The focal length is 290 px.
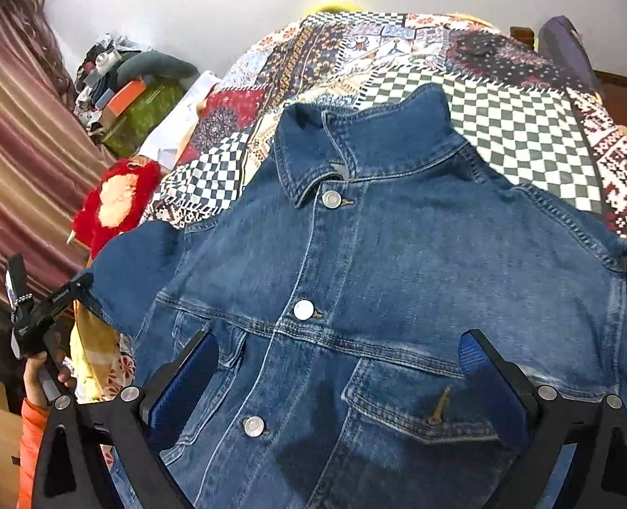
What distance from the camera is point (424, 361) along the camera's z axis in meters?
0.17

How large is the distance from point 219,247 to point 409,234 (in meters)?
0.21

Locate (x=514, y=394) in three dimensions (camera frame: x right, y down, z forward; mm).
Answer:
(58, 42, 61)

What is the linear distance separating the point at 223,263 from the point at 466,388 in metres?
0.26

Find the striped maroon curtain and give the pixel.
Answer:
(15, 159)

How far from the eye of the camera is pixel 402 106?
0.23 m

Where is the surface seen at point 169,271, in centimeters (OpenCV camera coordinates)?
(-20.6, 2.5, 36.8)

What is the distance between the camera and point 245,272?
0.28 m

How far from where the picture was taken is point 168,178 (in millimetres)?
470

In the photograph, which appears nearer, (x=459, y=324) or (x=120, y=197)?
(x=459, y=324)

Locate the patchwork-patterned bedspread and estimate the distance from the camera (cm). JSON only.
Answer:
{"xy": [511, 121], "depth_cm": 23.4}

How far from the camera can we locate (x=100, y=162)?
1344 mm

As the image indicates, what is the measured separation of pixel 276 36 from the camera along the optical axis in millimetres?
565

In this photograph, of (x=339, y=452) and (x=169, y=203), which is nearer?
(x=339, y=452)

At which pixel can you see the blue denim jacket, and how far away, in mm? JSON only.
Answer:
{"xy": [381, 287], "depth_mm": 207}

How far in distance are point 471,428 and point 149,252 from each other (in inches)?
17.15

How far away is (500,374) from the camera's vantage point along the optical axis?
0.07 metres

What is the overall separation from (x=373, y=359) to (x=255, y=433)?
0.10m

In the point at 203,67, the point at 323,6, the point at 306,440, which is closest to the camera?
the point at 306,440

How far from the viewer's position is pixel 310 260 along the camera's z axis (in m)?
0.24
